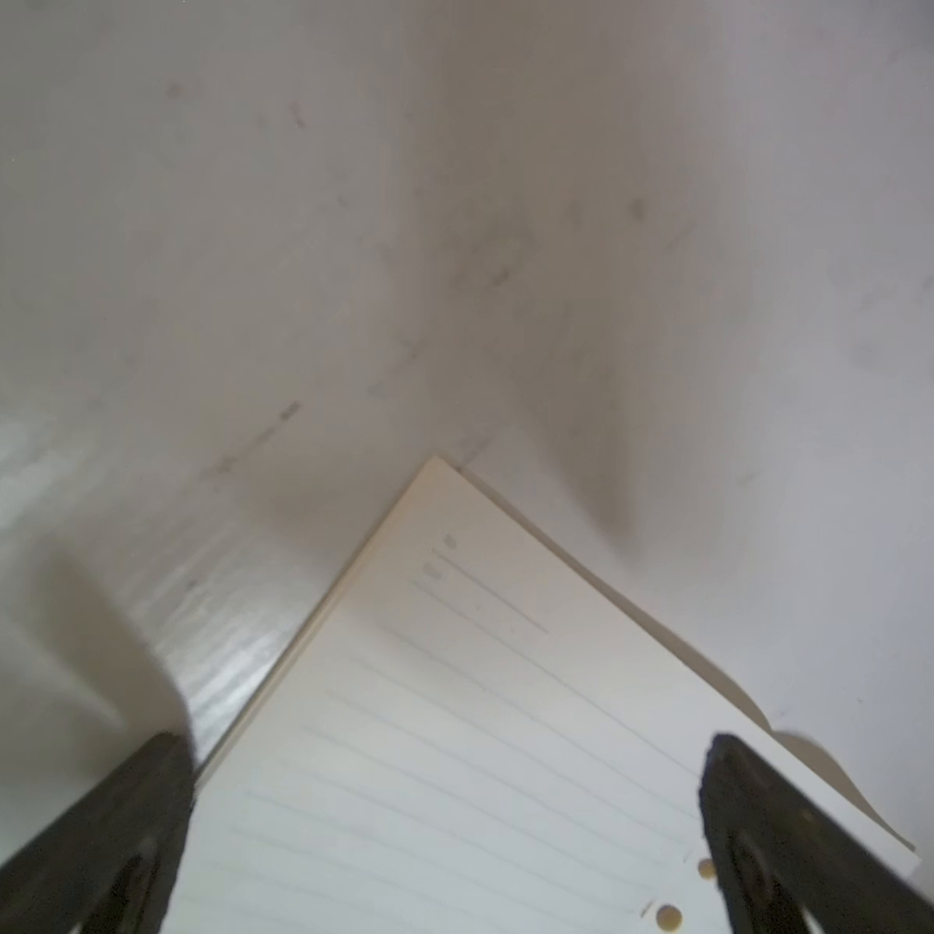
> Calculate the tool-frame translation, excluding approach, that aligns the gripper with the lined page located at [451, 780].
Right by 0.1 centimetres / down by 3.1 centimetres
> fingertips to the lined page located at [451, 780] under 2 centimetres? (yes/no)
No
